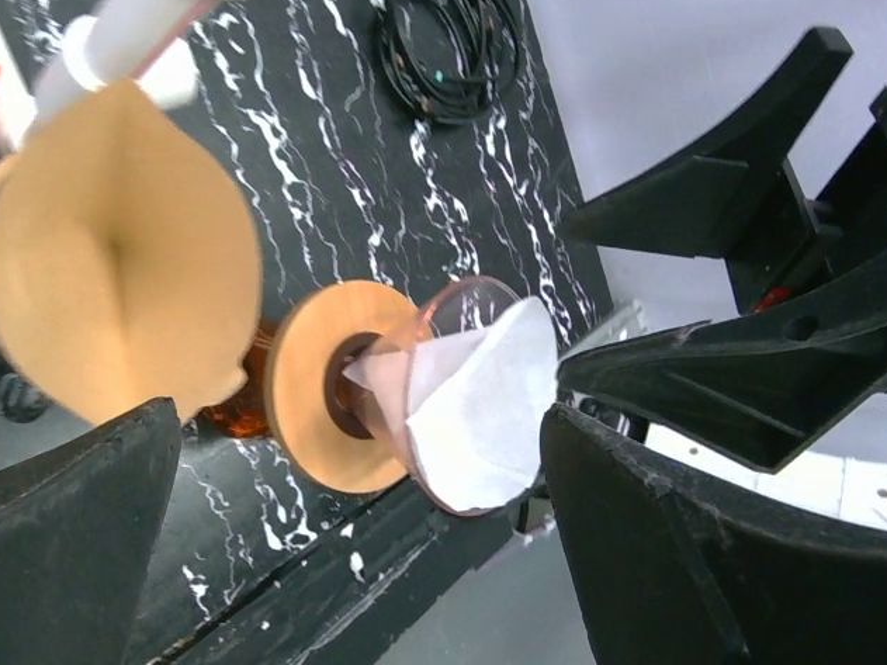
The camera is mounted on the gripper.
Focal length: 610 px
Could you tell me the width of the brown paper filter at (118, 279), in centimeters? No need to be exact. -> 9
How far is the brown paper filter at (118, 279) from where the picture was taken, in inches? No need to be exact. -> 11
